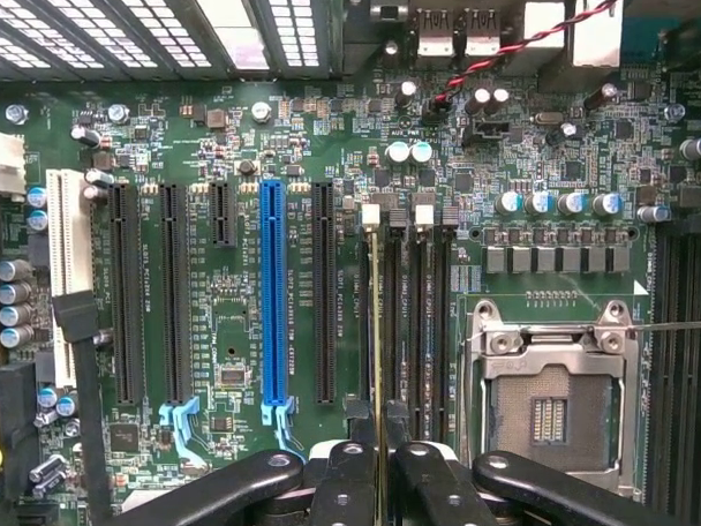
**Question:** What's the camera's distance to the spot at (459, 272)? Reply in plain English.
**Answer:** I'd estimate 19.3 centimeters.

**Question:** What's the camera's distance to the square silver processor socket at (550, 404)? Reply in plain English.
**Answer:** I'd estimate 19.4 centimeters.

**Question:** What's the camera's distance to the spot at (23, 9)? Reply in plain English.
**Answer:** I'd estimate 13.2 centimeters.

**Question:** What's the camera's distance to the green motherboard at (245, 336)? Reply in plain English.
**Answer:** I'd estimate 19.3 centimeters.

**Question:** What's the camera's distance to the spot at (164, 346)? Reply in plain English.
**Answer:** I'd estimate 18.7 centimeters.

